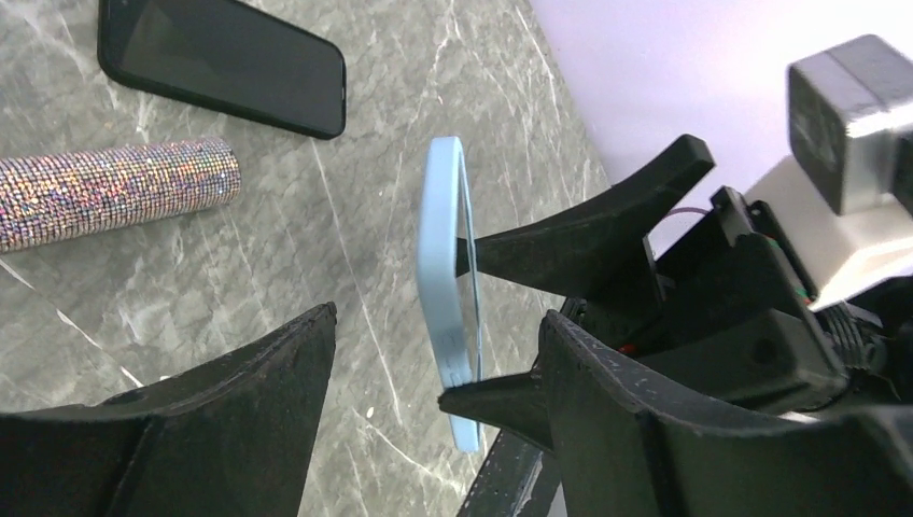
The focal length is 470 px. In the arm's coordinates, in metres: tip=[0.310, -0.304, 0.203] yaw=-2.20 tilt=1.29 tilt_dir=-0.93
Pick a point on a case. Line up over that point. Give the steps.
Case: at (447, 291)
Where the gripper would land: (436, 315)
Offset right in the image ≈ -0.004 m
Offset up in the image ≈ 0.006 m
Image right, in the arm's axes = (cos(yaw), sin(yaw)) = (cos(-2.20), sin(-2.20)) = (-0.589, -0.808)
Image up, in the arm's axes = (-sin(yaw), cos(yaw)) = (0.808, -0.589)
Move = offset right × image right + offset up × image up = -0.004 × (-0.589, -0.808) + 0.006 × (0.808, -0.589) = (0.007, 0.000) m
Target = tip + move = (0.310, -0.304) + (0.007, 0.000) = (0.317, -0.304) m
Length of the move = √(0.007² + 0.000²) = 0.007 m
Lined up already (within 0.02 m)? 0.007 < 0.02, so yes
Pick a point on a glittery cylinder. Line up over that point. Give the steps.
Glittery cylinder: at (108, 194)
Where the gripper would land: (436, 315)
Offset right in the image ≈ -0.073 m
Offset up in the image ≈ 0.062 m
Image right, in the arm's axes = (cos(yaw), sin(yaw)) = (cos(-2.20), sin(-2.20)) = (-0.589, -0.808)
Image up, in the arm's axes = (-sin(yaw), cos(yaw)) = (0.808, -0.589)
Move = offset right × image right + offset up × image up = -0.073 × (-0.589, -0.808) + 0.062 × (0.808, -0.589) = (0.093, 0.022) m
Target = tip + move = (0.310, -0.304) + (0.093, 0.022) = (0.403, -0.282) m
Length of the move = √(0.093² + 0.022²) = 0.096 m
Lined up already (within 0.02 m)? 0.096 ≥ 0.02, so no
